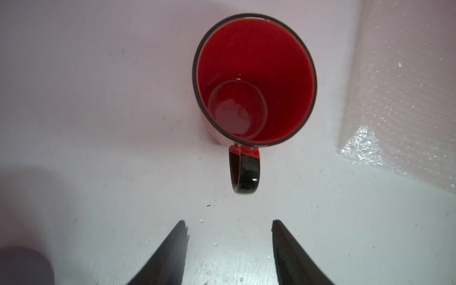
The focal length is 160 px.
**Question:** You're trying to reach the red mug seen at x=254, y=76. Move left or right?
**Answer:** The red mug seen at x=254, y=76? right.

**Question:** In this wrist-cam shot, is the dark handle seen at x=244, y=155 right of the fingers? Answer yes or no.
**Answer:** Yes

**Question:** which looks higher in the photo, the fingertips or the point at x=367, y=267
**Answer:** The fingertips are higher in the photo.

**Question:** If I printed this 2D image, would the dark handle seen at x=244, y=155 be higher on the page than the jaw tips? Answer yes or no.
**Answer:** Yes.

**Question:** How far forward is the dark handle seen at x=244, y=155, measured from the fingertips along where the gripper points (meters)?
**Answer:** 0.033 meters more.

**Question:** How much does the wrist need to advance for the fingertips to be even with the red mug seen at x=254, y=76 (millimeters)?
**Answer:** About 125 millimeters, forward only.

